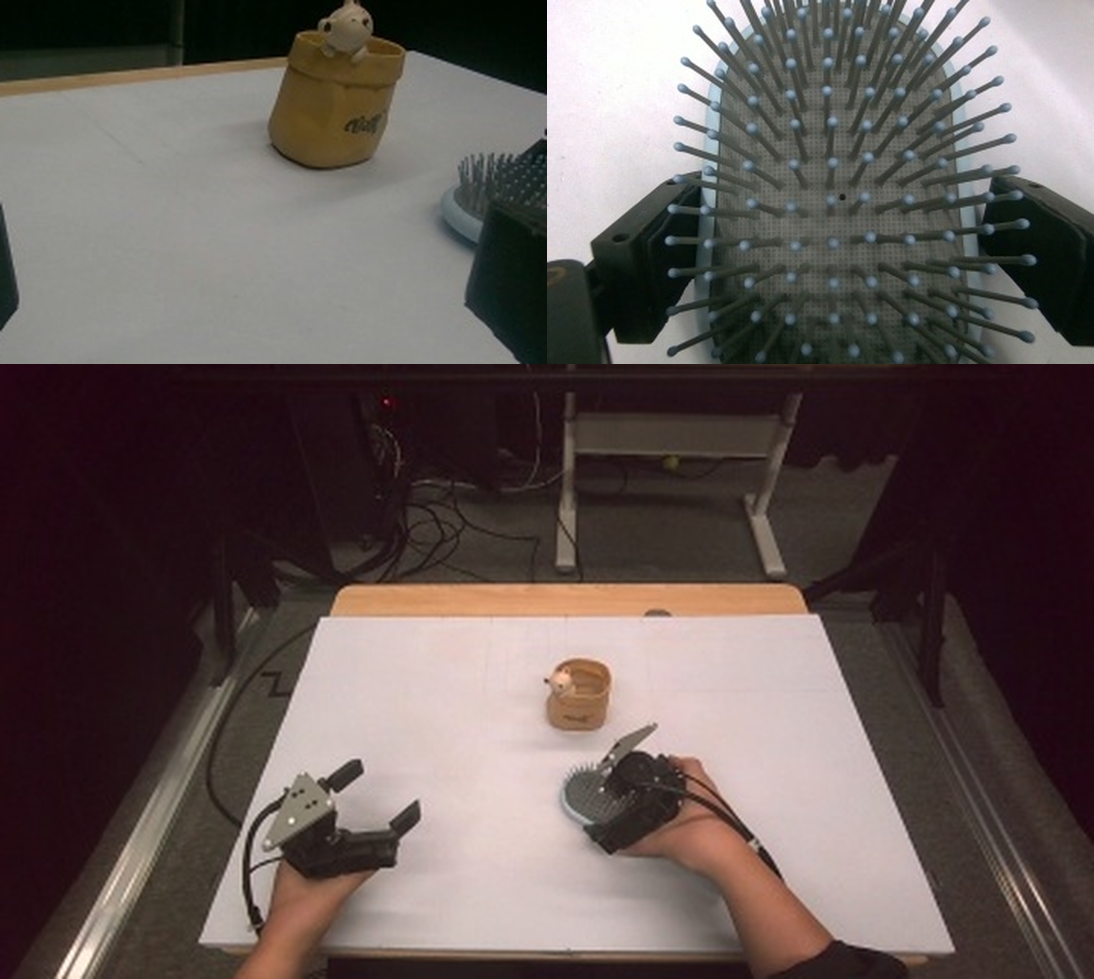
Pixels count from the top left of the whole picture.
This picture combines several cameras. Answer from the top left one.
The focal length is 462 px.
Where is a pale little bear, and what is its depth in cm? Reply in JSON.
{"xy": [346, 24], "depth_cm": 26.2}
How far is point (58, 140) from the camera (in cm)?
31.6
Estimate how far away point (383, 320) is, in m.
0.202
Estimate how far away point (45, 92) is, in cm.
39.2
